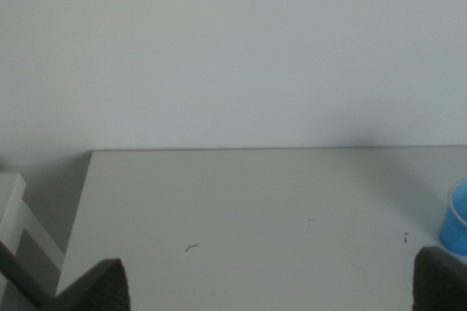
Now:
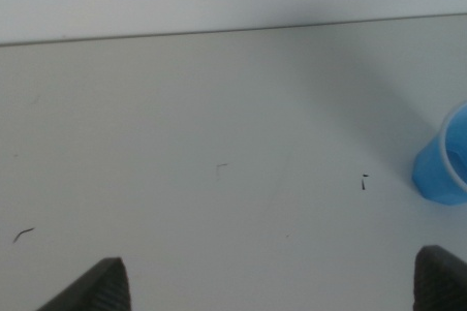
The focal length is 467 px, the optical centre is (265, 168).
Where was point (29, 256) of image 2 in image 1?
[193, 261]
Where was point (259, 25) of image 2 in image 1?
[337, 144]
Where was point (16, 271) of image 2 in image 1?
[184, 268]
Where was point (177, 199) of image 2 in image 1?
[283, 237]
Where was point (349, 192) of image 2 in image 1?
[395, 243]
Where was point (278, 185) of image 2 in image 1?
[348, 234]
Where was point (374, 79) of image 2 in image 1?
[411, 178]
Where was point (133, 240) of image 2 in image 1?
[255, 257]
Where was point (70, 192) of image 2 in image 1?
[219, 227]
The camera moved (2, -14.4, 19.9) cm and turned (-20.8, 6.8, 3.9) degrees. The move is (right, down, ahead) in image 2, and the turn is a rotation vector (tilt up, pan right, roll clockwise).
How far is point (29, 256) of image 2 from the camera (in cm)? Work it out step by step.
Match in image 1: (193, 261)
Lens distortion: small
With the camera's turn undone = (193, 261) rotated by (20.8, -6.8, -3.9) degrees = (136, 96)
Shift in y = 96 − 256 = -160 px
Pixels from centre = 96 − 168 = -72 px
Depth = (focal length × move down − pixels from centre × move ahead) ÷ shift = (467 × (-14.4) − (-72) × 19.9) ÷ (-160) = (-6724.8 − (-1432.8)) ÷ (-160) = -5292 ÷ (-160) = 33.1 cm
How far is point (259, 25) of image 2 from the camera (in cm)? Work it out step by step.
Match in image 1: (337, 144)
Lens distortion: small
With the camera's turn undone = (337, 144) rotated by (20.8, -6.8, -3.9) degrees = (276, -40)
Shift in y = -40 − 25 = -65 px
Pixels from centre = -40 − 168 = -208 px
Depth = (focal length × move down − pixels from centre × move ahead) ÷ shift = (467 × (-14.4) − (-208) × 19.9) ÷ (-65) = (-6724.8 − (-4139.2)) ÷ (-65) = -2585.6 ÷ (-65) = 39.8 cm
